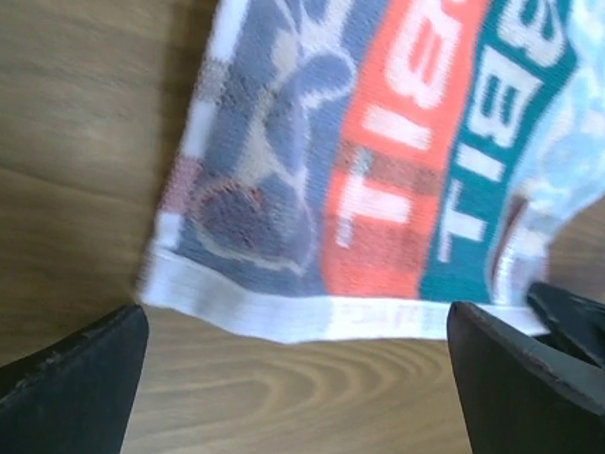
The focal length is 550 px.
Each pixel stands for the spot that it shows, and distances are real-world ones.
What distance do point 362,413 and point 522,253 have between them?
0.122 m

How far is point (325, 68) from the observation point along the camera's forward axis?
17.5 cm

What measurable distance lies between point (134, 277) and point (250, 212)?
39 mm

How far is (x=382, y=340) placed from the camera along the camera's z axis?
23.4cm

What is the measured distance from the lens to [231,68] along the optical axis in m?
0.151

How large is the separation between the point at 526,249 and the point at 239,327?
181 mm

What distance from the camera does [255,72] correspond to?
15.5 centimetres

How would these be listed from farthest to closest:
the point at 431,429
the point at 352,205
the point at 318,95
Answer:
the point at 431,429 → the point at 352,205 → the point at 318,95

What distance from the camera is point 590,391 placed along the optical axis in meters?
0.085

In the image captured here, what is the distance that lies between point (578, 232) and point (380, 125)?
21.3 centimetres

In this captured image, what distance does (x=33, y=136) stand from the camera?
12.5 cm

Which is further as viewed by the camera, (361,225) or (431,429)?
(431,429)

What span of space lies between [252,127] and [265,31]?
2.6cm

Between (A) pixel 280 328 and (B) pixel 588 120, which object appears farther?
(B) pixel 588 120

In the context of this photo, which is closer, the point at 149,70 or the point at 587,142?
the point at 149,70

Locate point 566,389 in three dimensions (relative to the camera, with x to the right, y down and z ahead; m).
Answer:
(0.042, 0.026, 0.086)

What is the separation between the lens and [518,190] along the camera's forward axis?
269mm

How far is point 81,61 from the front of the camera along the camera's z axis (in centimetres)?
12.9

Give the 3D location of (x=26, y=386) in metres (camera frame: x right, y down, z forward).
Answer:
(-0.045, 0.026, 0.088)

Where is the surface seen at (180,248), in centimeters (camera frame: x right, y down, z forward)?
(-3.5, 0.6, 15.5)

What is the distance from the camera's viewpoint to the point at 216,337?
0.175m

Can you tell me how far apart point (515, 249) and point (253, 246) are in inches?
6.59

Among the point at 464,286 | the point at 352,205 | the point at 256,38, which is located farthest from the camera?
the point at 464,286
